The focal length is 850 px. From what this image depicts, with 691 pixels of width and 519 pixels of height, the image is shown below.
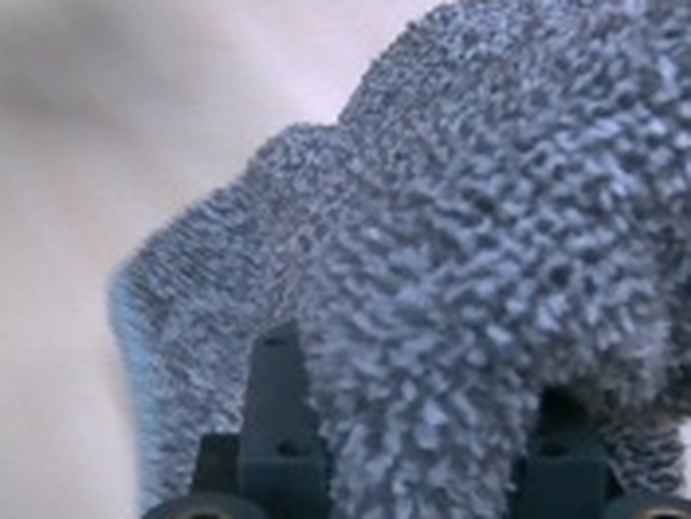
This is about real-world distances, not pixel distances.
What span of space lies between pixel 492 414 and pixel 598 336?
0.01 meters

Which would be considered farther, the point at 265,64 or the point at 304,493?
the point at 265,64

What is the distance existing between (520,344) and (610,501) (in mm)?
17

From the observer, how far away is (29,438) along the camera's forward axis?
18.9 centimetres

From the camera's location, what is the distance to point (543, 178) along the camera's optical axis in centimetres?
7.9

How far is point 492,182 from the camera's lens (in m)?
0.08

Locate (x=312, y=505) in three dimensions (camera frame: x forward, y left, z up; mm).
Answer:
(75, 3, -22)

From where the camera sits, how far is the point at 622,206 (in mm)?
79

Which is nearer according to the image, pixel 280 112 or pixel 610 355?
pixel 610 355

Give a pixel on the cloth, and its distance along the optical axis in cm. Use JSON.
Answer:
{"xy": [575, 202], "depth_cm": 7.8}

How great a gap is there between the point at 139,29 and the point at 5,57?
42 mm

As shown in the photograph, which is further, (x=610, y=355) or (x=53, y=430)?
(x=53, y=430)

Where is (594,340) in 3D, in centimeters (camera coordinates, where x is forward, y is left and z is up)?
(7.7, -2.2, -0.7)

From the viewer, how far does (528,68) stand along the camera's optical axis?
0.286 ft

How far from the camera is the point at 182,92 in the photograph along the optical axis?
244 mm

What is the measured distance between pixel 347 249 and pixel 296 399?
1.6 cm

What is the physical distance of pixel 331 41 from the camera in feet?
0.81

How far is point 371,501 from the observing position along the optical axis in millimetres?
74
